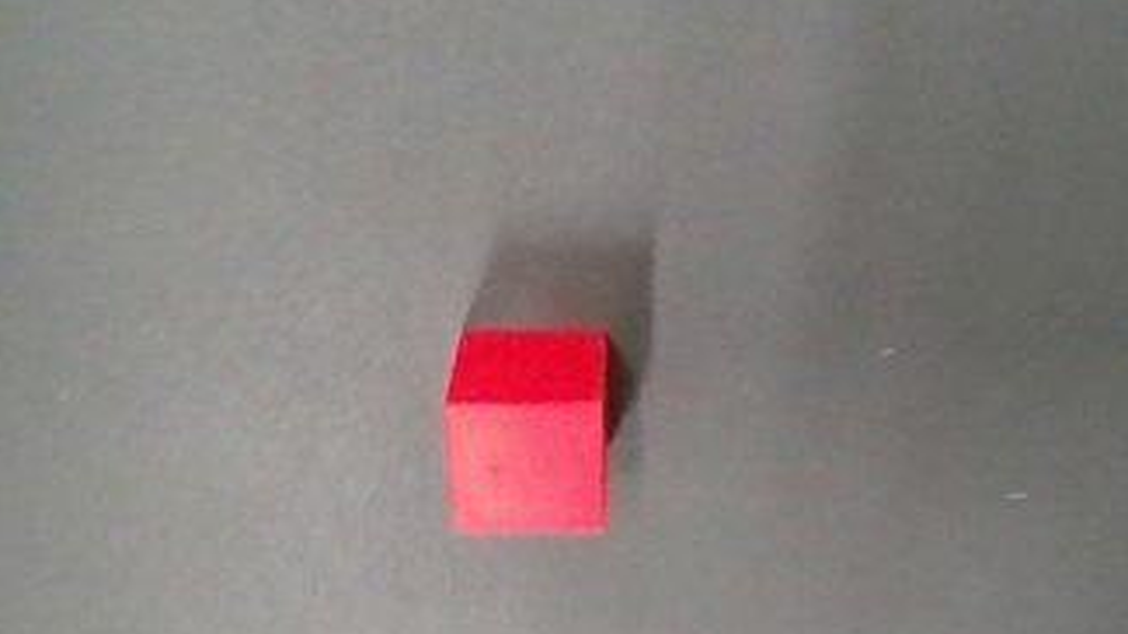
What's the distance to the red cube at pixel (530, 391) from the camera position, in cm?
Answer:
29.6 cm
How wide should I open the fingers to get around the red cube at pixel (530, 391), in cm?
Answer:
3.5 cm
